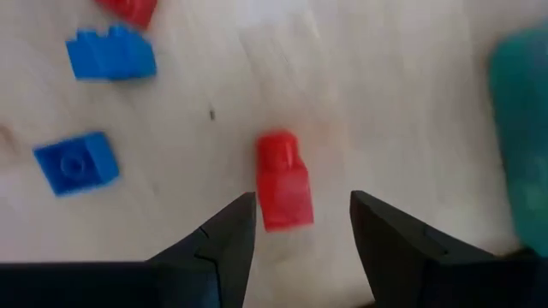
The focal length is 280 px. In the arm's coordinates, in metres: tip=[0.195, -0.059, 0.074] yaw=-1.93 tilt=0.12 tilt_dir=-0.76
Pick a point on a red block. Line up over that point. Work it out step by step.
Red block: at (284, 181)
Spot straight below the gripper: (288, 163)
Error right in the image ≈ -0.002 m
Error up in the image ≈ -0.011 m
Image right, in the arm's axes = (cos(yaw), sin(yaw)) = (cos(-1.93), sin(-1.93)) = (-0.352, -0.936)
Image up, in the arm's axes = (-sin(yaw), cos(yaw)) = (0.936, -0.352)
Move = error right × image right + error up × image up = -0.002 × (-0.352, -0.936) + (-0.011) × (0.936, -0.352) = (-0.010, 0.006) m
Goal = tip + move = (0.195, -0.059) + (-0.010, 0.006) = (0.185, -0.053) m
Distance to move = √((-0.010)² + 0.006²) = 0.012 m
Lined up to begin with (within 0.02 m)? 0.012 < 0.02, so yes
